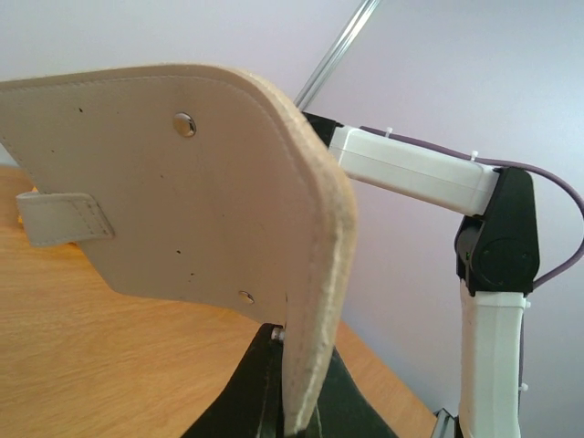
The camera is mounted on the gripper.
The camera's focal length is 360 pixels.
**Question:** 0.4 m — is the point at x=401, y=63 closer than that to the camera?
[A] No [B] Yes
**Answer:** A

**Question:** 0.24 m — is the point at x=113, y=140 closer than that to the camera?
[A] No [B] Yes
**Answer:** B

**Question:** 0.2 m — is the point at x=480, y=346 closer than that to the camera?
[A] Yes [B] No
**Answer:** B

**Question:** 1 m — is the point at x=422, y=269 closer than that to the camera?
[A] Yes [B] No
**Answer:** A

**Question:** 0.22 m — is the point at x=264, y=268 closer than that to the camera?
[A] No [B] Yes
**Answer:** B

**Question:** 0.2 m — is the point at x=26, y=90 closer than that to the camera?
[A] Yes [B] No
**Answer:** A

